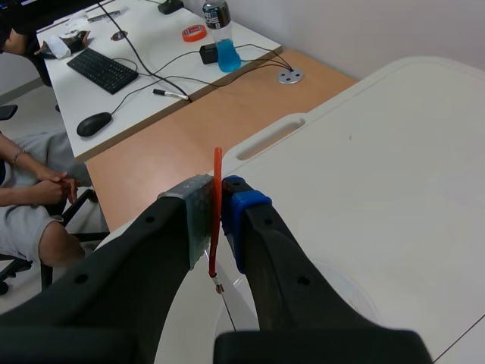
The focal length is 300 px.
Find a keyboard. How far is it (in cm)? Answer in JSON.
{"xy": [108, 73], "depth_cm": 100.2}
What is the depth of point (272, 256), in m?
0.073
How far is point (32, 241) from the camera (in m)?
0.902
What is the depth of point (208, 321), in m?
0.261
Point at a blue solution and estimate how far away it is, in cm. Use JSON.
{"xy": [229, 60], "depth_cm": 87.6}
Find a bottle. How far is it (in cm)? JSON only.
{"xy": [224, 34], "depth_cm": 82.4}
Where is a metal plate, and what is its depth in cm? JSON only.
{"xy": [286, 77], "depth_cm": 82.6}
